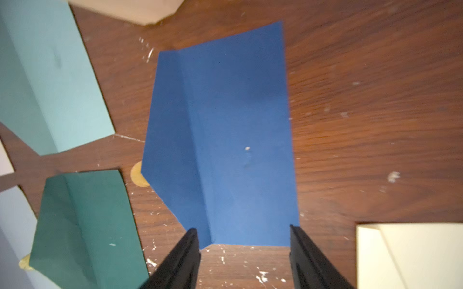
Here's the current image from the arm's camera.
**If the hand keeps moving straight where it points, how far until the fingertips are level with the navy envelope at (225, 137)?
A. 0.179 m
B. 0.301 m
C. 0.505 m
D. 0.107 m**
D

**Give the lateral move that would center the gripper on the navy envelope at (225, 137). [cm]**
Left: 1.2 cm.

